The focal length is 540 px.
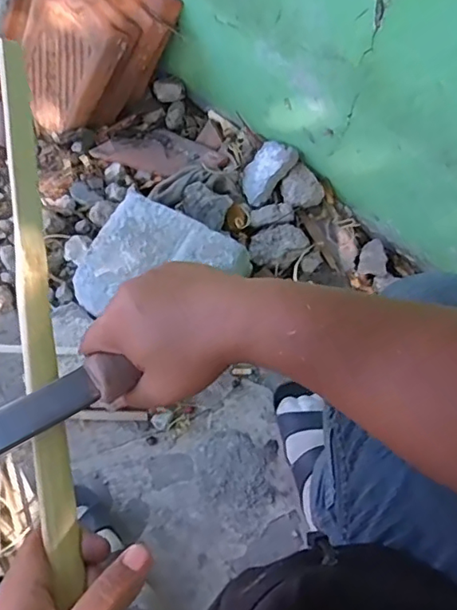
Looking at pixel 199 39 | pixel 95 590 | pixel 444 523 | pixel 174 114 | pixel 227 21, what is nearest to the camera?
pixel 95 590

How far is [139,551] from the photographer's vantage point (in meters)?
0.32

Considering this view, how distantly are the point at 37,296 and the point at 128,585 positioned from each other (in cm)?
19.9

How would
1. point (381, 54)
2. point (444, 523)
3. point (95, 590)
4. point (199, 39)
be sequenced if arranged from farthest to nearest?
point (199, 39) → point (381, 54) → point (444, 523) → point (95, 590)

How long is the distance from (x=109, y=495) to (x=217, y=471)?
0.15m

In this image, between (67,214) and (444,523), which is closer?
(444,523)

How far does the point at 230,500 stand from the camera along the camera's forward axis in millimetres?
761

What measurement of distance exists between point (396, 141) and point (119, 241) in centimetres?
42.3

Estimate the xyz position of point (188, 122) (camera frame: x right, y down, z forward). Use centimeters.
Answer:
(-7.3, -33.6, 97.9)

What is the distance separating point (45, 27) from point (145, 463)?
0.70 metres

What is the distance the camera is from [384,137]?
711mm

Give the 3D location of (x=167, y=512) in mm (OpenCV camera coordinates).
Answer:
(-81, 279, 759)

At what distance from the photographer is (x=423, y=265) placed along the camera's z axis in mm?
854

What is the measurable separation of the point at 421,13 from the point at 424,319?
0.40 m

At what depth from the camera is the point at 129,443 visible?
0.80m

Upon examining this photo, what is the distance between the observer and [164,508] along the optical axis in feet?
2.50

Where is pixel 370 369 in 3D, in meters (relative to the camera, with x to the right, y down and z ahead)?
(0.083, 0.037, 0.315)

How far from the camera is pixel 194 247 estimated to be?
80.3 centimetres

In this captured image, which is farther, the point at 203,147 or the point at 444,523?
the point at 203,147

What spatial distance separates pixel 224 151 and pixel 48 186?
0.31m

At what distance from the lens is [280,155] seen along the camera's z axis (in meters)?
0.87

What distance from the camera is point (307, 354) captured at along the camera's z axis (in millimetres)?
323

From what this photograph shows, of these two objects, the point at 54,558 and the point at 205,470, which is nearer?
the point at 54,558
